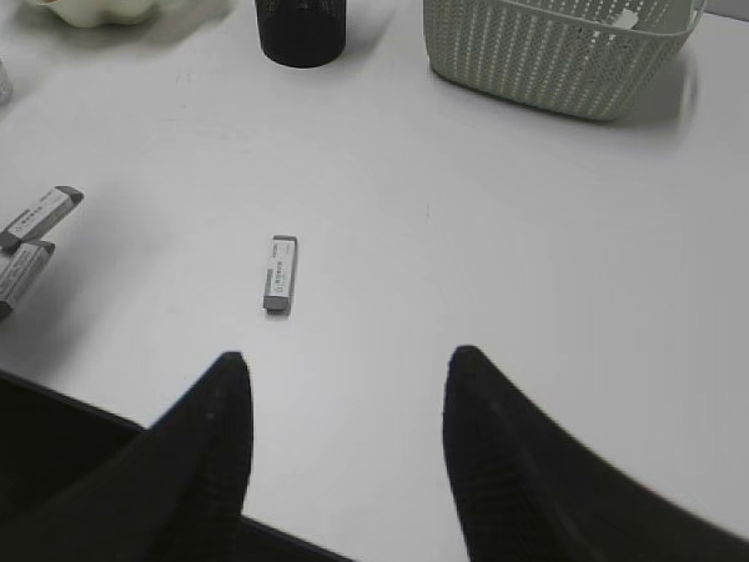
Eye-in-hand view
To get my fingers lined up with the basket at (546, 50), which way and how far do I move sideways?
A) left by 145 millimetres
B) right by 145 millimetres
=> B)
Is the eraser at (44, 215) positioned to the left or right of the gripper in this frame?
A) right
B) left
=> B)
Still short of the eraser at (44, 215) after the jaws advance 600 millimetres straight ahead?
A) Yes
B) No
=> B)
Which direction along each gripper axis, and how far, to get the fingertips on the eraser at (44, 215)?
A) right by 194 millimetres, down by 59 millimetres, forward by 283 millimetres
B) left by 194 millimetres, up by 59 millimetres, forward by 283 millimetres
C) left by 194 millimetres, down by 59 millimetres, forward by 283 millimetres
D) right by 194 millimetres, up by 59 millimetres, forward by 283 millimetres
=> C)
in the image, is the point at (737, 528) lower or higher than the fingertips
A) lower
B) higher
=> A)
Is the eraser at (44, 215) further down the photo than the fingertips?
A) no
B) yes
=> A)
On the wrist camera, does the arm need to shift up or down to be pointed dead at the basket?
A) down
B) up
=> B)
